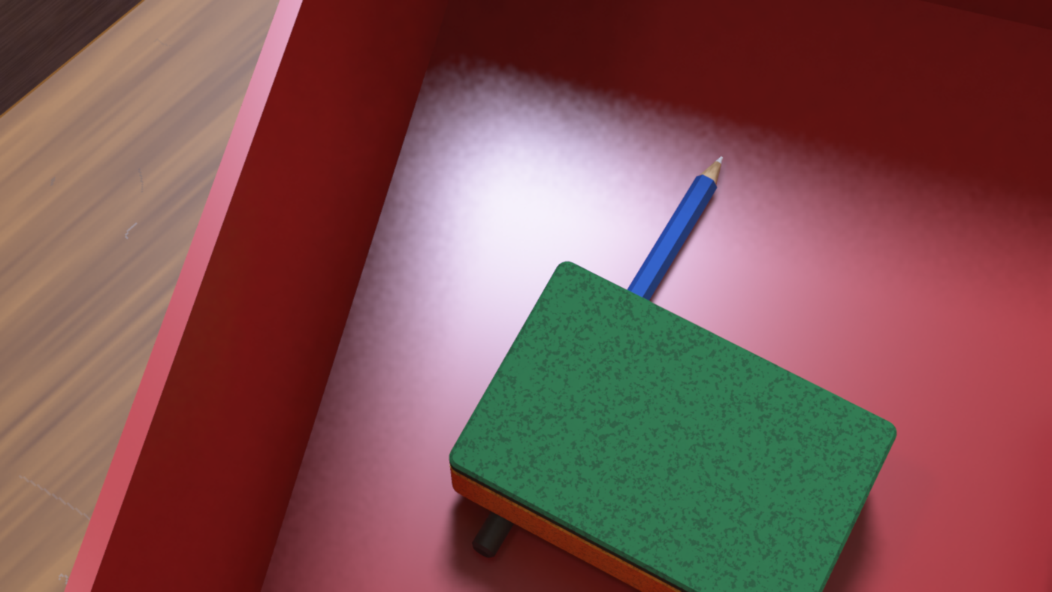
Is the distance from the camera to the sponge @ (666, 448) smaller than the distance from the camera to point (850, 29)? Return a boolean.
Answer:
True
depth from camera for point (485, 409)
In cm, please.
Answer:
46.7
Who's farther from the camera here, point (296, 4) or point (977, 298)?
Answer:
point (977, 298)
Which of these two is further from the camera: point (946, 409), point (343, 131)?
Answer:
point (946, 409)
